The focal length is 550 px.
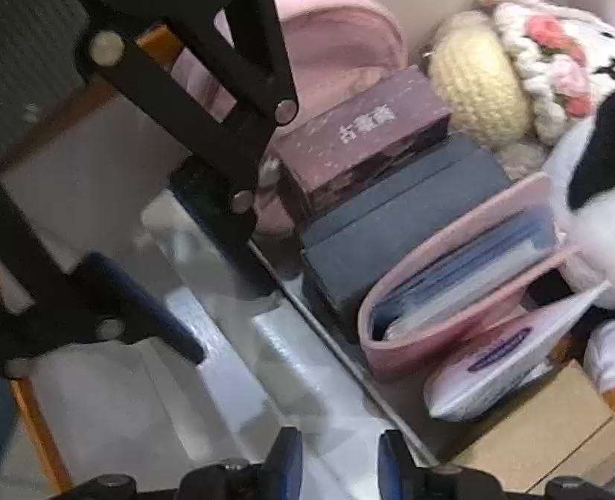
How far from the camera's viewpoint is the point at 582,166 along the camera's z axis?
0.597 feet

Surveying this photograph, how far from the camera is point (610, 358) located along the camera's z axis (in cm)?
18.3

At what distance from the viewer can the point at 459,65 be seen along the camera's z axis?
0.689 feet

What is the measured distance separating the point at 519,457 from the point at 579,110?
0.133 metres

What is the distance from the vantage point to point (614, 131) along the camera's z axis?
0.175m

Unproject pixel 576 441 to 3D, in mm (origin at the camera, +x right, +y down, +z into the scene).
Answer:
(89, 61, 165)

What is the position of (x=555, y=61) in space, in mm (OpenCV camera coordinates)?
(93, -75, 197)

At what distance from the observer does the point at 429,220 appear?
17.4 centimetres

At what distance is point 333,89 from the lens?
203 millimetres

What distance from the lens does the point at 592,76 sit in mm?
204

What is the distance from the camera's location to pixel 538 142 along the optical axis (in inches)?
8.71

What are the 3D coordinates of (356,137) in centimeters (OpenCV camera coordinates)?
(1.5, -3.6, 17.9)

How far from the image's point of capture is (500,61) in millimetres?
203
